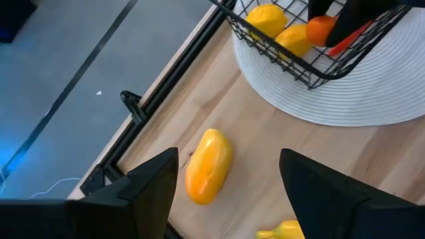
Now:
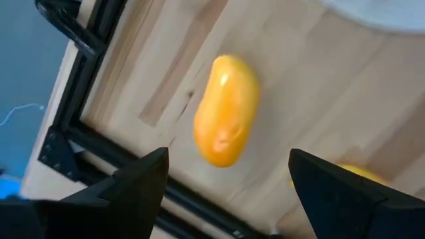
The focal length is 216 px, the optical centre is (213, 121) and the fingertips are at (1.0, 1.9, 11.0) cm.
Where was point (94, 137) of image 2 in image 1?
[121, 175]
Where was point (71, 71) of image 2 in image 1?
[123, 130]
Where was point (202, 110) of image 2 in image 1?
[192, 161]
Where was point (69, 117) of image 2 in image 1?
[111, 159]
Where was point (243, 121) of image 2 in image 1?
[217, 169]
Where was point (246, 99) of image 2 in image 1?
[220, 156]
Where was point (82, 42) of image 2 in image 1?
[135, 114]
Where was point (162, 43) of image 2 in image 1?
[179, 121]
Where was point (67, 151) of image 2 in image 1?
[100, 183]
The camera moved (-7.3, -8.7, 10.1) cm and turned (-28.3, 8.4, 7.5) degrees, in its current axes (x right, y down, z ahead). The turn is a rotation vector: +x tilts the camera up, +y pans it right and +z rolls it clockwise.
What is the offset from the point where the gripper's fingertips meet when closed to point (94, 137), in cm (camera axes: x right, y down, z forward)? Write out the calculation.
Same point in image 1: (121, 175)
Lens distortion: small
Corrected for the turn = (121, 175) rotated by (28.3, -8.4, -7.5) degrees = (83, 81)
Shift in y = 81 - 137 = -56 px
Pixels from centre = 81 - 121 = -40 px
Depth = (focal length * move down - pixels from centre * move ahead) / shift = (216 * (-8.7) - (-40) * 10.1) / (-56) = (-1879.2 - (-404)) / (-56) = -1475.2 / (-56) = 26.3 cm
Right of the camera: about -14.6 cm
Down from the camera: about 1.9 cm
From the fingertips = (right, down, depth) - fingertips = (-14.6, 1.9, 26.3) - (1.0, 1.9, 11.0) = (-15.6, 0.0, 15.3) cm
Between the fingers? no
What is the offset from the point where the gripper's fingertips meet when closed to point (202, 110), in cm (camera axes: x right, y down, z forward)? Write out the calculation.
Same point in image 1: (192, 161)
Lens distortion: small
Corrected for the turn = (192, 161) rotated by (28.3, -8.4, -7.5) degrees = (156, 56)
Shift in y = 56 - 110 = -54 px
Pixels from centre = 56 - 121 = -65 px
Depth = (focal length * move down - pixels from centre * move ahead) / shift = (216 * (-8.7) - (-65) * 10.1) / (-54) = (-1879.2 - (-656.5)) / (-54) = -1222.7 / (-54) = 22.6 cm
Right of the camera = (x - centre x) * depth / focal length = (202 - 213) * 22.6 / 216 = -1.2 cm
Down from the camera = (y - centre y) * depth / focal length = (110 - 121) * 22.6 / 216 = -1.2 cm
From the fingertips = (right, down, depth) - fingertips = (-1.2, -1.2, 22.6) - (1.0, 1.9, 11.0) = (-2.2, -3.1, 11.6) cm
Between the fingers? no
